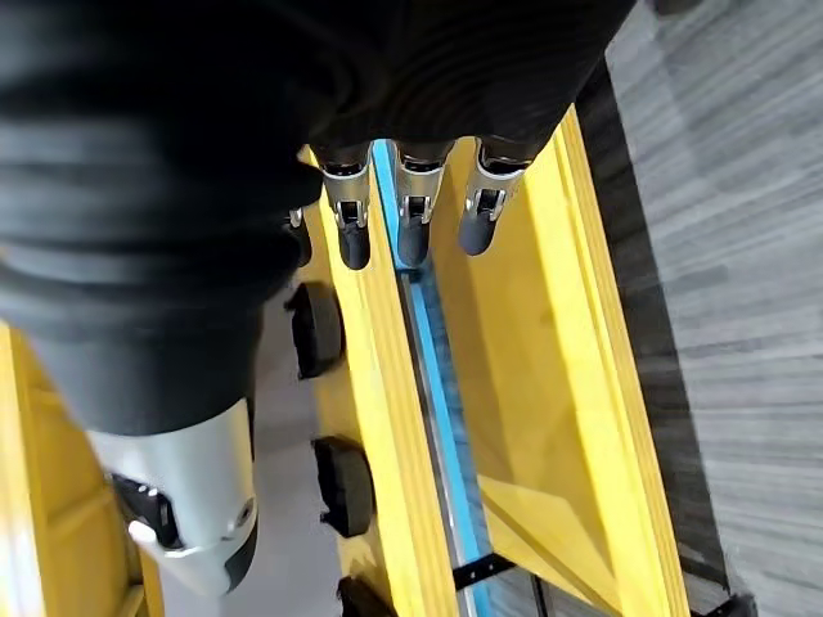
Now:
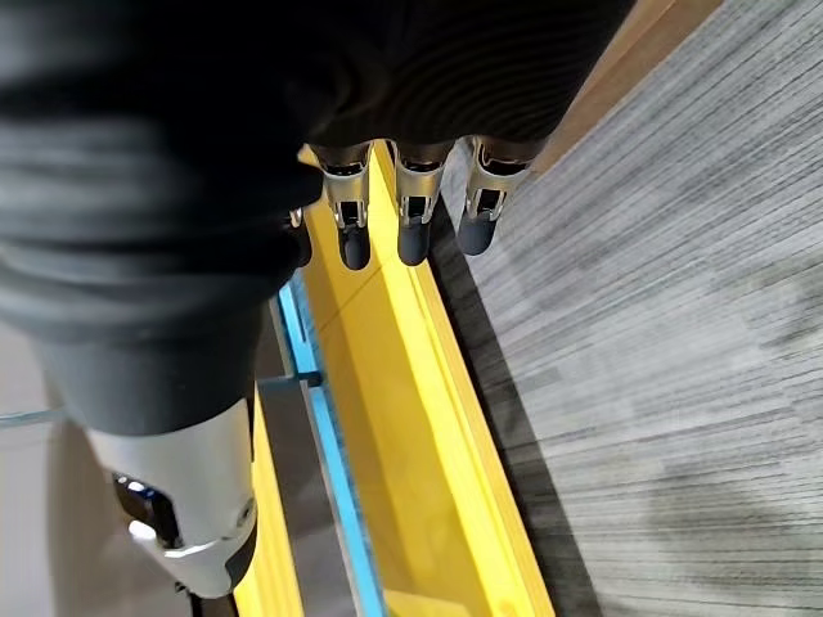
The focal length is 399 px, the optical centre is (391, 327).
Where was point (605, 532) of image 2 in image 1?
[740, 452]
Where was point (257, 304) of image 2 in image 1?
on the gripper
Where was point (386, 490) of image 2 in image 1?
[490, 384]
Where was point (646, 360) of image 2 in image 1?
out of view
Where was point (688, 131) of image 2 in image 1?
out of view
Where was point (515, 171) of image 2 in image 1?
on the gripper
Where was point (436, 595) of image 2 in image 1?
[535, 485]
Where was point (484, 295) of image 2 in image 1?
[640, 173]
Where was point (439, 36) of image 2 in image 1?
on the gripper
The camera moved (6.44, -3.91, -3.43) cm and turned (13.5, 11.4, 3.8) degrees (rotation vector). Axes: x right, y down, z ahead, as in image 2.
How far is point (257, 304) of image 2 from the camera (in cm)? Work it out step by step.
Same point in image 1: it moves with the camera, so can't triangulate
Depth by eye ≈ 6.3 cm
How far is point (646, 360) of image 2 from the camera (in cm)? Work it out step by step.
Same point in image 1: out of view, so can't triangulate
Depth by eye ≈ 58.4 cm
